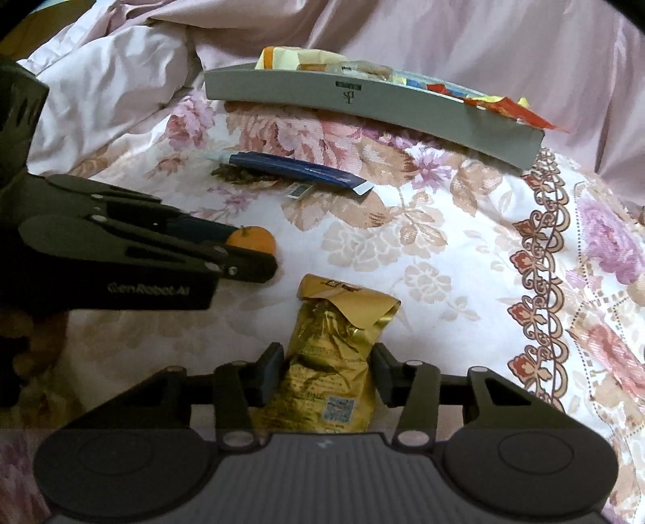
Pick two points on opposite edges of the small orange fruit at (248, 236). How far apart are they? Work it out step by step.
Actual span ≈ 2.8 cm
Edges: (232, 233), (276, 243)
Apparent span = √((276 - 232)² + (243 - 233)²) = 45 px
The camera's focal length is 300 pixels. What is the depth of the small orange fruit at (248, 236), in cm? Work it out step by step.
Distance from the camera = focal length · actual span / apparent span = 300 · 2.8 / 45 = 18.7 cm
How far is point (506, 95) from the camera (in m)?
0.386
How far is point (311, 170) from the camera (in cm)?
24.8
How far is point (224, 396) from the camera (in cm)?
7.2
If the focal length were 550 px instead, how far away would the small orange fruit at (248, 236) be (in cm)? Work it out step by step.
Distance from the camera = focal length · actual span / apparent span = 550 · 2.8 / 45 = 34.2 cm
